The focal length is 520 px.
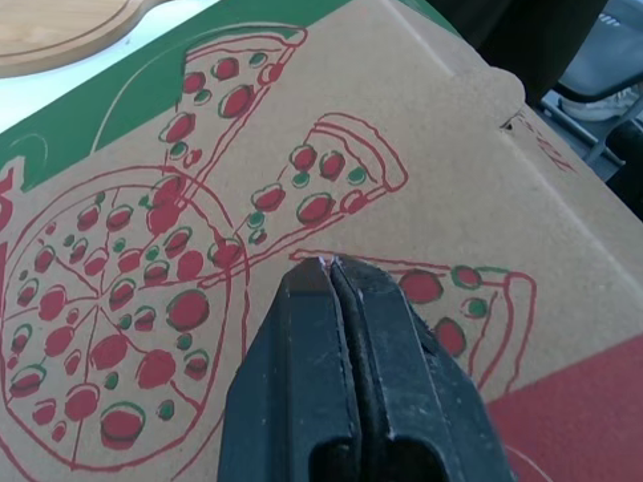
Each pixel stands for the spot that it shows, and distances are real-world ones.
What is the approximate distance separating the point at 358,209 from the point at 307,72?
53 mm

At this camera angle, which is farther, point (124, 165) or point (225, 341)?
point (124, 165)

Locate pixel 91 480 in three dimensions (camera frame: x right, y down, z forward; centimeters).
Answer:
(-4.8, 5.0, 10.6)

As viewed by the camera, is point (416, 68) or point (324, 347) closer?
point (324, 347)

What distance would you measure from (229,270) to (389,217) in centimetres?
3.9

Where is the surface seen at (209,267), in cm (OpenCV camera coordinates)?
(-2.7, 0.6, 12.4)

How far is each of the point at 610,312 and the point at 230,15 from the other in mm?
151

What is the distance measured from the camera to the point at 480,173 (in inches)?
4.28

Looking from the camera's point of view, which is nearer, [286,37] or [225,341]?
[225,341]

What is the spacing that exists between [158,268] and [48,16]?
34.0cm

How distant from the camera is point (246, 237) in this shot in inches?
4.89

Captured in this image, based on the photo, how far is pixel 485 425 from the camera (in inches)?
2.64

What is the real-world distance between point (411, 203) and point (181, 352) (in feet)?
0.195

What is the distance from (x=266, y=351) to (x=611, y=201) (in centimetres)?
7.5

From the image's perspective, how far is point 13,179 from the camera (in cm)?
17.7

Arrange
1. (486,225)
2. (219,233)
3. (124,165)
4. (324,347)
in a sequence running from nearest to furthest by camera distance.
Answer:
1. (324,347)
2. (486,225)
3. (219,233)
4. (124,165)

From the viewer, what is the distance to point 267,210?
0.413 ft

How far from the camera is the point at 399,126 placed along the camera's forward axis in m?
0.124

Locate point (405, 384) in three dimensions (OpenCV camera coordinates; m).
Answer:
(0.010, 0.018, 0.067)

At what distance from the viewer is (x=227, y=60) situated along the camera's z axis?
0.544 ft

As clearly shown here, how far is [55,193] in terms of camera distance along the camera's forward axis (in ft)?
0.537

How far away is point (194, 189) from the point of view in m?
0.140

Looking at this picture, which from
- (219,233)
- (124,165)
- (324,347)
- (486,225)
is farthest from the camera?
(124,165)
